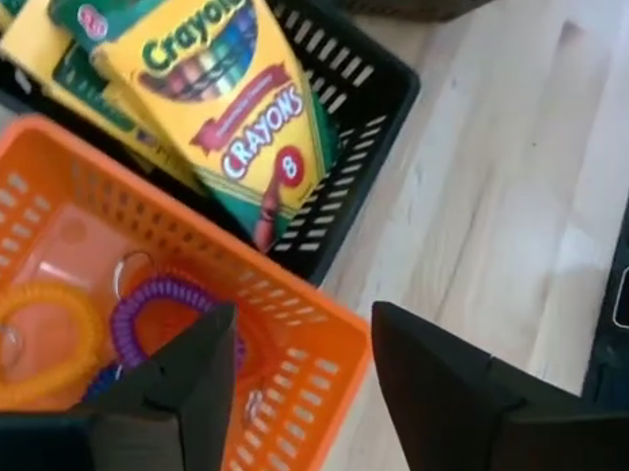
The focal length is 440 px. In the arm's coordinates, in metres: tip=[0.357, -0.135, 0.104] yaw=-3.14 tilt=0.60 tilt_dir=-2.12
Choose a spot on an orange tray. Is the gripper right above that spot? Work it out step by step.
Orange tray: pixel (30, 210)
Where the gripper would land: (208, 312)
Offset right in the picture ≈ -0.077 m
Offset up in the picture ≈ 0.040 m
Picture right, in the arm's axes = (cos(yaw), sin(yaw)) = (cos(-3.14), sin(-3.14)) = (-1.000, -0.002)
Picture up, in the arm's axes = (-sin(yaw), cos(yaw)) = (0.002, -1.000)
Move = offset right × picture right + offset up × picture up = -0.077 × (-1.000, -0.002) + 0.040 × (0.002, -1.000) = (0.077, -0.040) m
Target = tip + move = (0.357, -0.135) + (0.077, -0.040) = (0.434, -0.175) m
Distance to move = √(0.077² + (-0.040)²) = 0.087 m
Lined up (within 0.02 m)? 0.087 ≥ 0.02, so no
